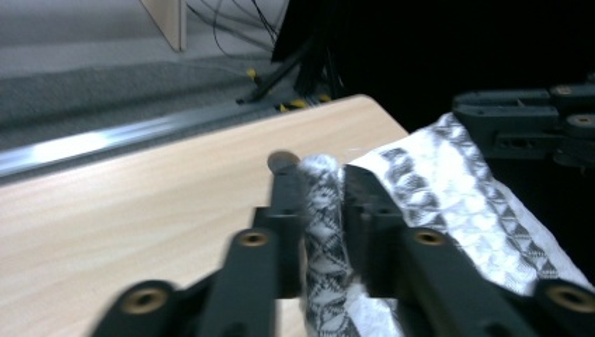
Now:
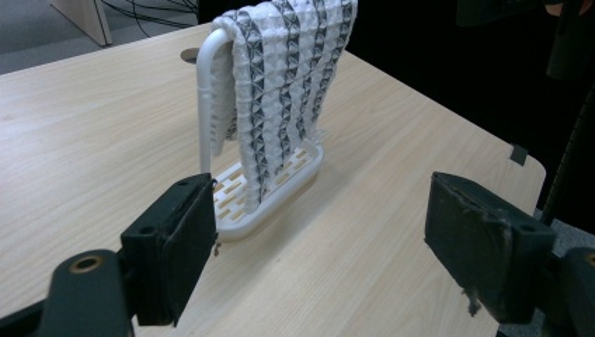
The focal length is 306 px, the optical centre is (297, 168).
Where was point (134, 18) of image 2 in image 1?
[211, 27]
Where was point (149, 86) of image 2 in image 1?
[227, 209]
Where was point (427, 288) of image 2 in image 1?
out of view
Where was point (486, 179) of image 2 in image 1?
out of view
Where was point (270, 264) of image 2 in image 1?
out of view
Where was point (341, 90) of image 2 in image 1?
hidden
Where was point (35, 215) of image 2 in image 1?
out of view
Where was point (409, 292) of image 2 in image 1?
out of view
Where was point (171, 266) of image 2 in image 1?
on the gripper
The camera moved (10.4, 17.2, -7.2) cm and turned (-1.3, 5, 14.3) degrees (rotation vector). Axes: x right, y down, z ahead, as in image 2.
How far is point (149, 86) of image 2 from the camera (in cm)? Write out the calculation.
Match in image 1: (227, 209)
Lens distortion: small
Without the rotation = (227, 209) rotated by (1.3, -5, -14.3) degrees = (211, 223)
Shift in y = 223 - 86 = 137 px
Pixels from centre = 223 - 168 = 55 px
Depth = (focal length · move down - pixels from centre · move ahead) / shift = (306 · 17.2 - 55 · (-7.2)) / 137 = (5263.2 - (-396)) / 137 = 5659.2 / 137 = 41.3 cm
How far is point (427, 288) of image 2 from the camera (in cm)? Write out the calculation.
Match in image 1: out of view, so can't triangulate
Depth ≈ 29.1 cm
